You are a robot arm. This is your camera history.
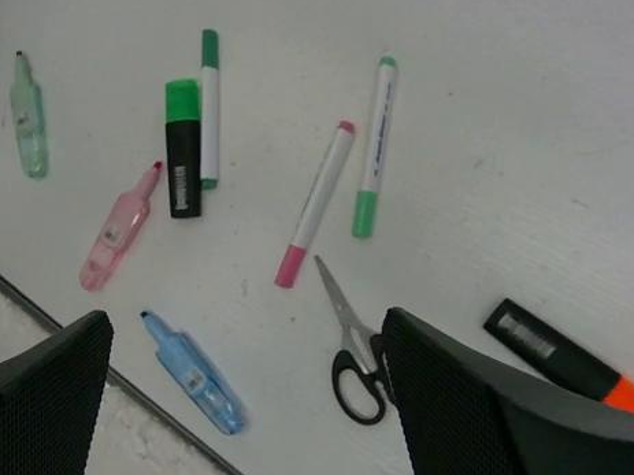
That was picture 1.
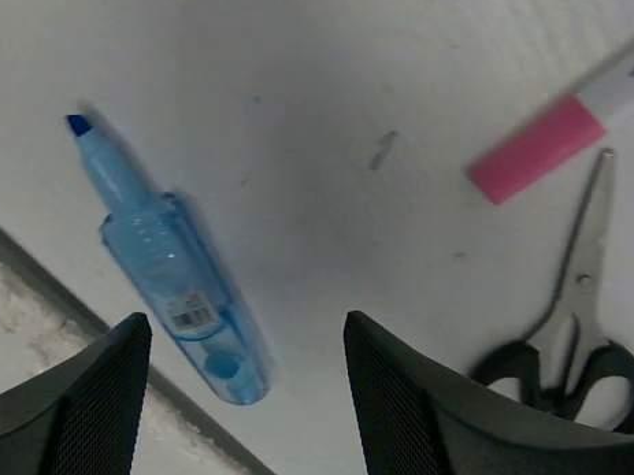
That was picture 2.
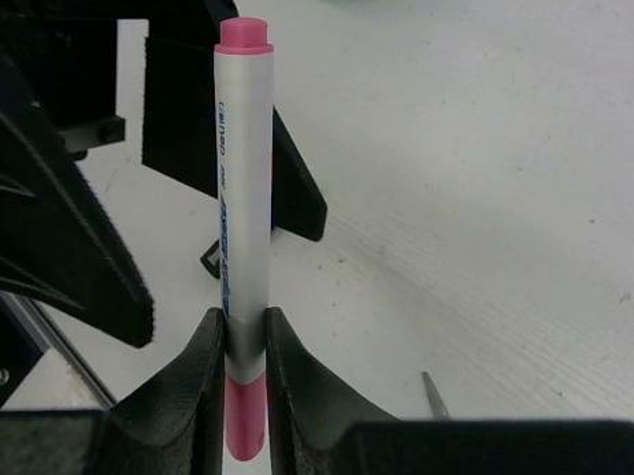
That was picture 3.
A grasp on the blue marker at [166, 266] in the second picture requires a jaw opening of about 27mm.
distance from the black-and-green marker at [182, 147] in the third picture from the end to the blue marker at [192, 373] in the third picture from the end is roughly 166mm
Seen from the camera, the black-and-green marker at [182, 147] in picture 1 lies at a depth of 403mm.
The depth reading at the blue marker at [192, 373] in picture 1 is 390mm.
